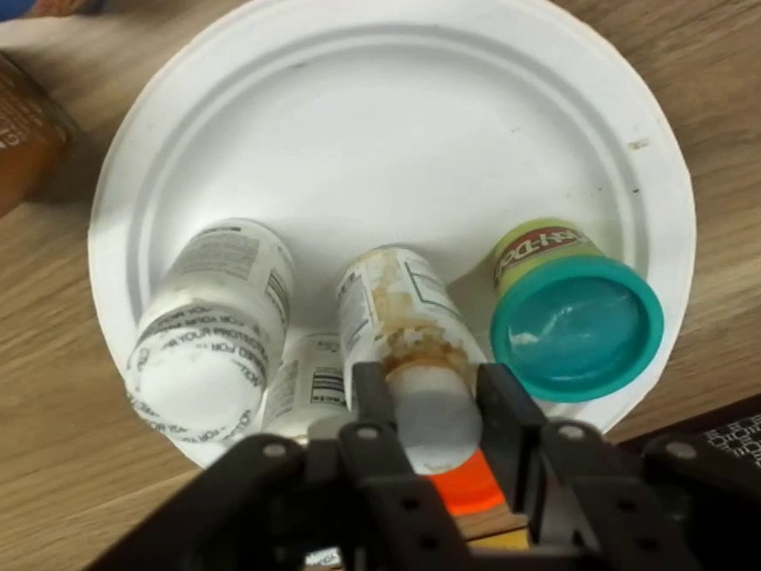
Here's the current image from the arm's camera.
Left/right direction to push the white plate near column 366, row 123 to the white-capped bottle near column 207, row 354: left.
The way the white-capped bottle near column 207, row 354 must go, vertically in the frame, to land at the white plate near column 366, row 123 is up.
